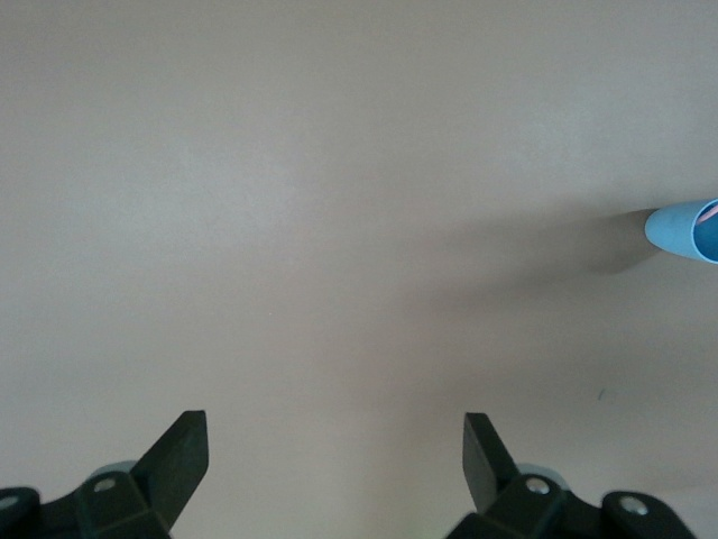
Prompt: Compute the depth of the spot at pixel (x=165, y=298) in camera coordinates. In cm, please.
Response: 61.5

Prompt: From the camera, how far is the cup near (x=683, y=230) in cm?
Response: 52.2

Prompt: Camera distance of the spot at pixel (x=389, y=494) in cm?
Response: 66.1

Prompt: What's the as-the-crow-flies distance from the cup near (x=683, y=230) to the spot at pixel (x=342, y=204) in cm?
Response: 42.5

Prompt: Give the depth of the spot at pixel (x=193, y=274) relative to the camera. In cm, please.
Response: 61.0

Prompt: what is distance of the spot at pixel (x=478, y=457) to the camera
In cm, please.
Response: 12.9

